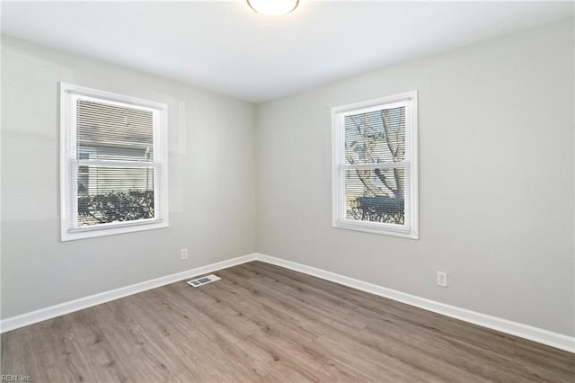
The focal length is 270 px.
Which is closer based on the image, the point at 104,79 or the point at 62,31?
the point at 62,31

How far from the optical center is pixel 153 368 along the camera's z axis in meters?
1.85

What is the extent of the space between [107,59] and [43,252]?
1.97 meters

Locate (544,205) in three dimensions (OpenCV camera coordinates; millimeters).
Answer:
(2002, 109, 2113)

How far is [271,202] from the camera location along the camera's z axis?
165 inches

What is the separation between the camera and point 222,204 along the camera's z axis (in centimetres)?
395

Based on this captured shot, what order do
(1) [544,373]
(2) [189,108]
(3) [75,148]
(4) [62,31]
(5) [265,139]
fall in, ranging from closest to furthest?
(1) [544,373] < (4) [62,31] < (3) [75,148] < (2) [189,108] < (5) [265,139]

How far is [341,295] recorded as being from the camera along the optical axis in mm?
3014

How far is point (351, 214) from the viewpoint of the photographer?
3344 millimetres

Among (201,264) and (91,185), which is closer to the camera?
(91,185)

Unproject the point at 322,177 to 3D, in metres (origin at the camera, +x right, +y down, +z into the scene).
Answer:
(0.45, -0.18, 3.55)

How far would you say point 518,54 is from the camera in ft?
7.22

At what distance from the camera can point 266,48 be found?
2.53 m

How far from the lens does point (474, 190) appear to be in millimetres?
2414

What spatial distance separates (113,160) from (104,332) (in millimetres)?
1705

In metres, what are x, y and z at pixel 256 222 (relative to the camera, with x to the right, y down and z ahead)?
(-0.51, 0.51, 4.43)

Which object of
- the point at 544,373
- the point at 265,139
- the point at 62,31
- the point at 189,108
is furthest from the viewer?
the point at 265,139

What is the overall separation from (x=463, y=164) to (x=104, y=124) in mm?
3620

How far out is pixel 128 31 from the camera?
2.26 meters

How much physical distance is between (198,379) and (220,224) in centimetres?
234

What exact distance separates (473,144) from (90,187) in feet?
12.3

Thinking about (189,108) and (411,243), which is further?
(189,108)

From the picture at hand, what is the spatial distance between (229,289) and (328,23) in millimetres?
2864
